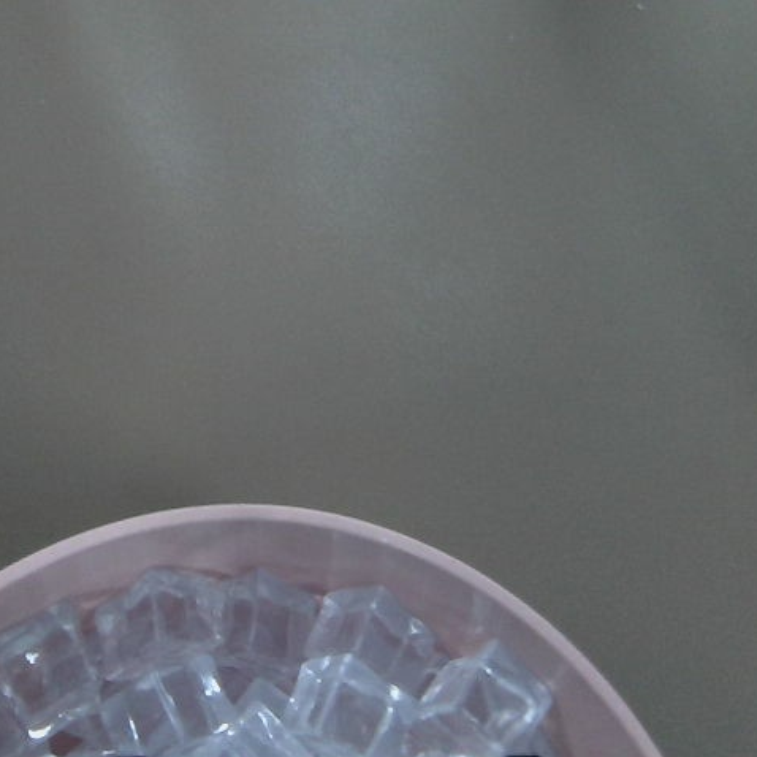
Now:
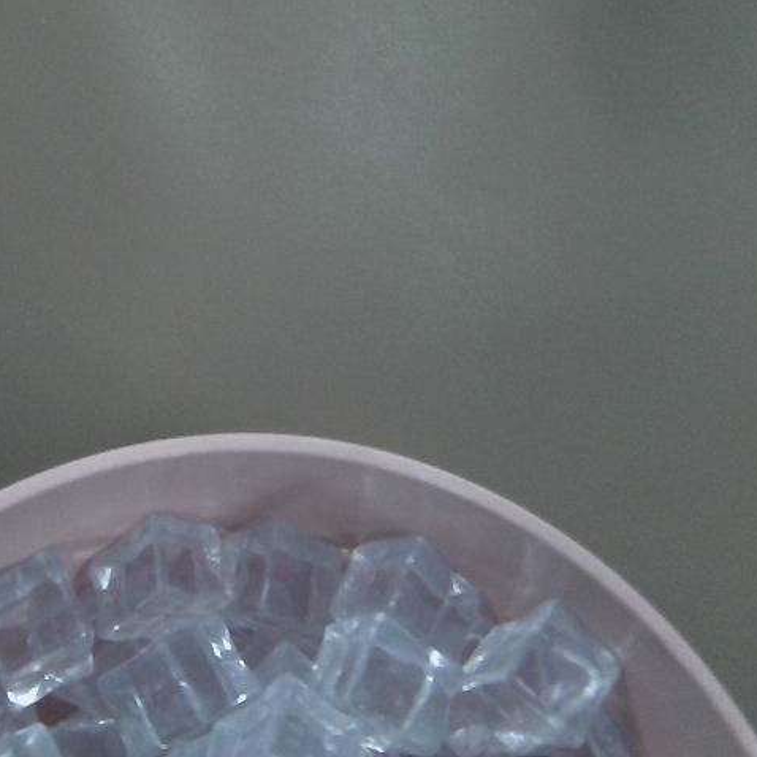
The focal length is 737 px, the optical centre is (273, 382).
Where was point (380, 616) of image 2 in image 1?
[348, 657]
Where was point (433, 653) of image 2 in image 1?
[392, 688]
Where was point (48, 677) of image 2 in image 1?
[61, 715]
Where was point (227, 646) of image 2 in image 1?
[214, 684]
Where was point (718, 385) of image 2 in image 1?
[654, 435]
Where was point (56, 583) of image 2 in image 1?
[66, 630]
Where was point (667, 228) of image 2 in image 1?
[609, 292]
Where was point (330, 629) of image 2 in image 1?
[304, 667]
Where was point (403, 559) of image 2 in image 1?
[367, 605]
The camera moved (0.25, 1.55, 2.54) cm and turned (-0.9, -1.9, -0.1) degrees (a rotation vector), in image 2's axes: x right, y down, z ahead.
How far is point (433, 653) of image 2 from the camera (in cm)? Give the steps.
In image 1: (392, 688)
Lens distortion: small
With the camera's turn undone = (392, 688) rotated by (0.9, 1.9, 0.1) degrees = (416, 676)
Disparity in y = 676 - 653 = 23 px
Pixels from centre = 676 - 382 = 294 px
Depth = (focal length * move down - pixels from centre * move ahead) / disparity = (737 * 1.55 - 294 * 2.54) / 23 = (1142.35 - 746.76) / 23 = 395.59 / 23 = 17.2 cm
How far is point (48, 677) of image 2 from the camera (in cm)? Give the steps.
In image 1: (61, 715)
Lens distortion: small
With the camera's turn undone = (61, 715) rotated by (0.9, 1.9, 0.1) degrees = (88, 698)
Disparity in x = 88 - 48 = 40 px
Pixels from centre = 88 - 273 = -185 px
Depth = (focal length * move right - pixels from centre * move ahead) / disparity = (737 * 0.25 - (-185) * 2.54) / 40 = (184.25 - (-469.9)) / 40 = 654.15 / 40 = 16.4 cm
